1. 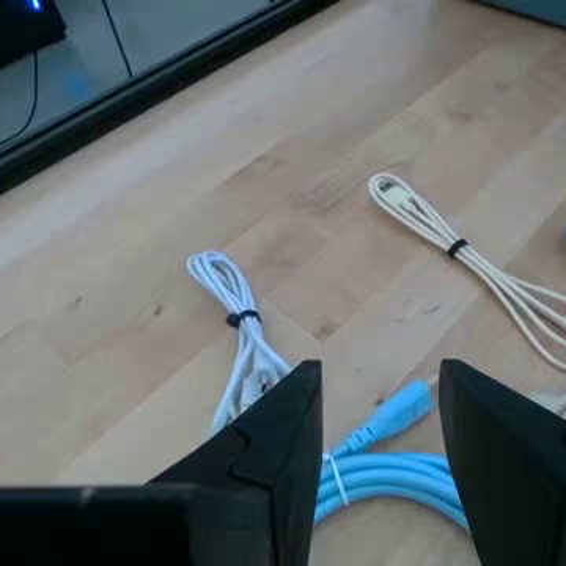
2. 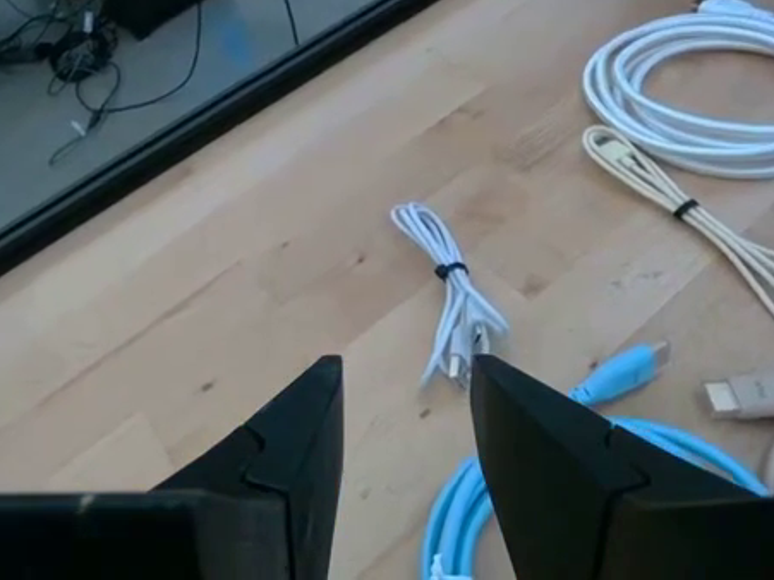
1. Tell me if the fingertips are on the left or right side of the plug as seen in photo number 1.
Left
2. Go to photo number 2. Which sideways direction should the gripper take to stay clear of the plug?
Left
